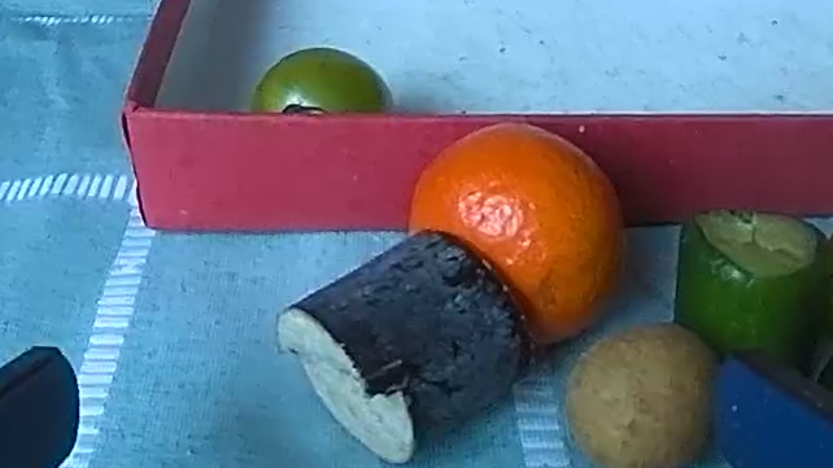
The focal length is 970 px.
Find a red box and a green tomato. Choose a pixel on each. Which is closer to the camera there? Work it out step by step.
Red box: pixel (760, 16), depth ≈ 33.3 cm
Green tomato: pixel (313, 81), depth ≈ 22.8 cm
Depths: 22.8 < 33.3
Closer to the camera: green tomato
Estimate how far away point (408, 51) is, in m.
0.304
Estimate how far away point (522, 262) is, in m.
0.174
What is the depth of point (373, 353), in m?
0.155
